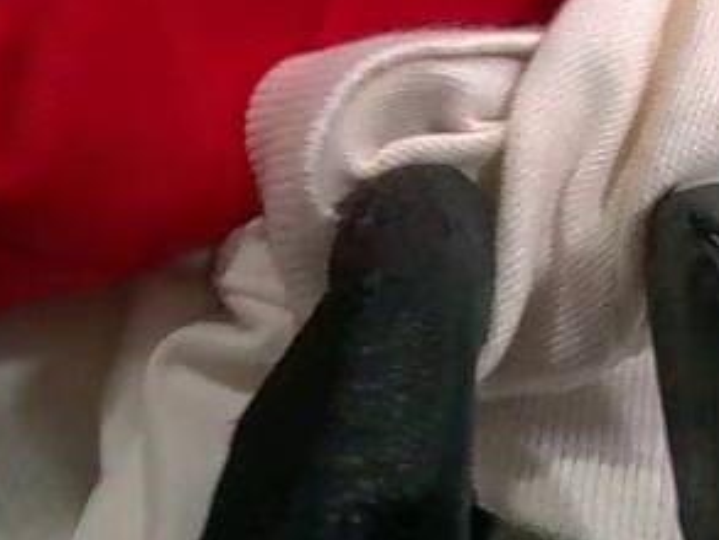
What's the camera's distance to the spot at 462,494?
2.7 inches.
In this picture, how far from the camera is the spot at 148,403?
5.1 inches.
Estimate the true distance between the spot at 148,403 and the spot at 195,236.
1.0 inches.
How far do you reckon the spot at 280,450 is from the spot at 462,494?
0.5 inches.
